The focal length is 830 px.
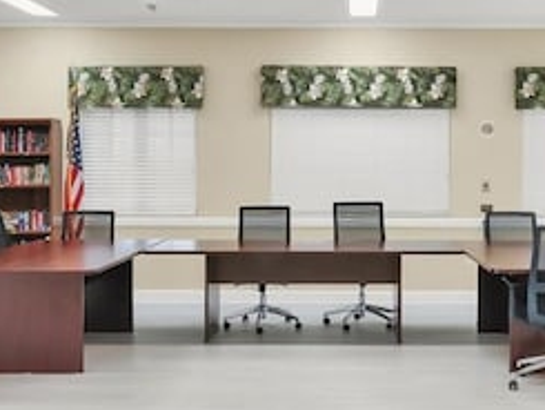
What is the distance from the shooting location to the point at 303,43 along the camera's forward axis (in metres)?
8.83

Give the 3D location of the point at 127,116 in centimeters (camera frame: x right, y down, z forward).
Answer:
(-153, -95, 906)

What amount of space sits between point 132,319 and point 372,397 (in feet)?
9.50

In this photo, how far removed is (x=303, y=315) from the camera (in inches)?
314

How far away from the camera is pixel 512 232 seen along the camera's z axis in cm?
718

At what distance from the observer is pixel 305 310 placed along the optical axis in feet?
27.0

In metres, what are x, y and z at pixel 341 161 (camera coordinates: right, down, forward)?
(0.75, -0.47, 8.88)

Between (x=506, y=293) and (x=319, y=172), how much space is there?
2.66 m

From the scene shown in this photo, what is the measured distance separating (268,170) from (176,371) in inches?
139

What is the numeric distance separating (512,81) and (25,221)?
17.3 ft

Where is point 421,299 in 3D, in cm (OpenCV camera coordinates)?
(157, 99, 868)

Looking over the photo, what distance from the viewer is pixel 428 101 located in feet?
28.4

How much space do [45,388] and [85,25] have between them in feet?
15.6

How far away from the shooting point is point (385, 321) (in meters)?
7.49

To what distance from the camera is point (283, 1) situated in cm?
772

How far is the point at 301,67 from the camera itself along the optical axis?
8773mm

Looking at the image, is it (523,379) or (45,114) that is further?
(45,114)

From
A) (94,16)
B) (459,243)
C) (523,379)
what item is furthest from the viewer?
(94,16)

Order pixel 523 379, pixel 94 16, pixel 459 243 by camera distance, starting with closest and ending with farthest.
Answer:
pixel 523 379, pixel 459 243, pixel 94 16

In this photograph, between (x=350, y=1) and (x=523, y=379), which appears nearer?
(x=523, y=379)

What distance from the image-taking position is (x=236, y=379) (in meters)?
5.54

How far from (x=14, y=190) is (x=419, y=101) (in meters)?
4.33

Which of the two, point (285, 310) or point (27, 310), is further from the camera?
point (285, 310)
